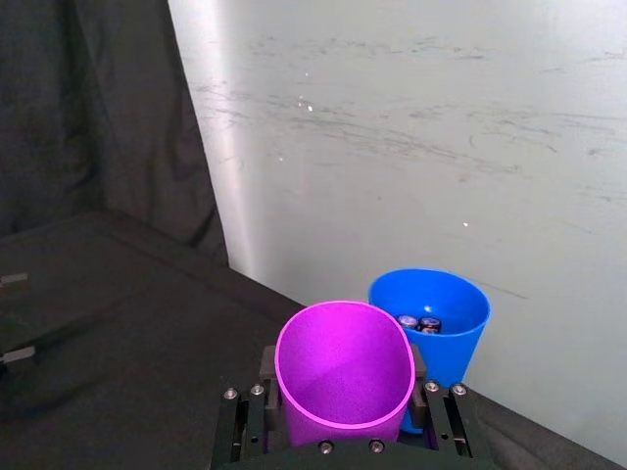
Measured from the camera, the blue cup near (446, 323) is 23.1 centimetres away.
Measured from the camera, the purple cup near (343, 372) is 17.5 centimetres away.
Measured from the camera, the point at (453, 296) is 22.8 centimetres away.
Measured from the camera, the point at (388, 72) is 58.8 centimetres away.
